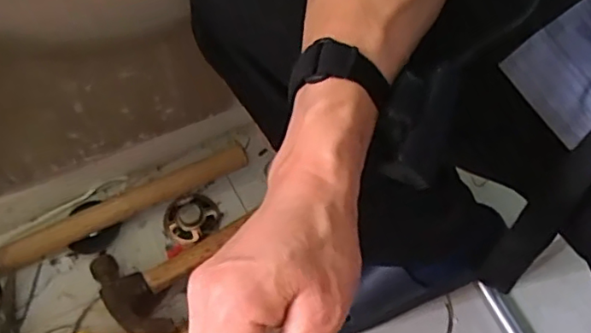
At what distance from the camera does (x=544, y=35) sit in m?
0.420

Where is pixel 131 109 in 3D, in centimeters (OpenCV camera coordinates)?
(-18.3, -6.3, 66.5)

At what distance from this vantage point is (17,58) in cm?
53.8

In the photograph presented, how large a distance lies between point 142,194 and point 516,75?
48.9 centimetres

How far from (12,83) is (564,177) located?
0.492 metres

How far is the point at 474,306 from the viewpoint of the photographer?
752 mm

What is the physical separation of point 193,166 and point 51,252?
20.6 centimetres

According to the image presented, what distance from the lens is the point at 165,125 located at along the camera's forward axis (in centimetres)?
71.3

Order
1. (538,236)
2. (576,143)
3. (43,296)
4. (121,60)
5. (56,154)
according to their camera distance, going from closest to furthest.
(576,143), (538,236), (121,60), (56,154), (43,296)

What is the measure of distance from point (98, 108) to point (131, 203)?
0.150 m

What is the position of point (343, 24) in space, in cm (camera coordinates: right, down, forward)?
(2.8, -8.4, 34.8)

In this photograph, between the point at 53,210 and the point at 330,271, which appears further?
the point at 53,210

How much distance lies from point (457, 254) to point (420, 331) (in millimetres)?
130

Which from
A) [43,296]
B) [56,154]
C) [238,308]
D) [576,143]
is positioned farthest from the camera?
[43,296]

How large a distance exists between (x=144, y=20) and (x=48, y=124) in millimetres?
170

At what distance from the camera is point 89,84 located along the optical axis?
60.8 centimetres

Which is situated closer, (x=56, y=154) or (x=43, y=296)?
(x=56, y=154)

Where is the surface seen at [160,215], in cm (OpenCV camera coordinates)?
(-18.4, 6.7, 80.7)

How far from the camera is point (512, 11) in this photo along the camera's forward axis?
405 millimetres

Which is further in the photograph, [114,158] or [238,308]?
[114,158]

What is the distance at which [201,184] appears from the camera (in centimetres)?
79.6

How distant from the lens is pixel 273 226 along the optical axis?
0.289 m

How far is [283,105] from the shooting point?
46.3cm
